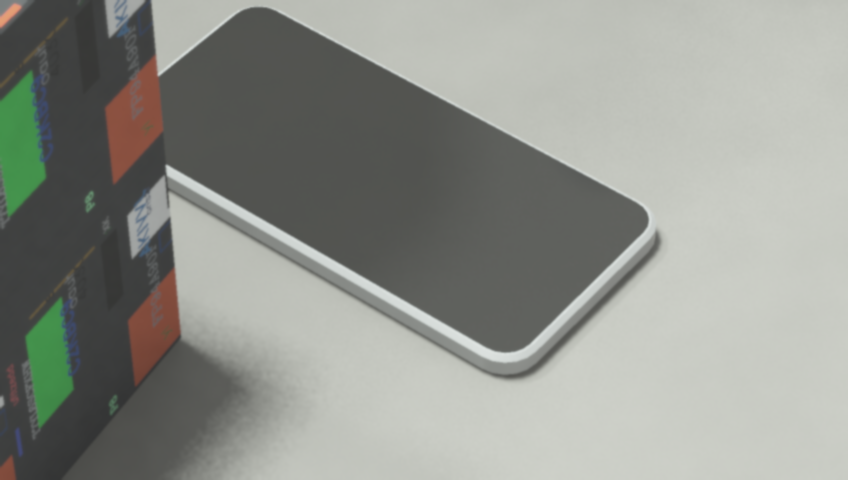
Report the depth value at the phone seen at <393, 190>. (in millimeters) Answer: approximately 840 mm
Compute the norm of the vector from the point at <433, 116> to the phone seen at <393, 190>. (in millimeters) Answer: approximately 33 mm
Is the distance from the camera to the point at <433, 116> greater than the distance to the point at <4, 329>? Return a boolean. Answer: true
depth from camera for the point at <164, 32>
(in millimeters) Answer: approximately 900 mm
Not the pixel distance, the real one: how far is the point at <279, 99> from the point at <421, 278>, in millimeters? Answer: approximately 84 mm
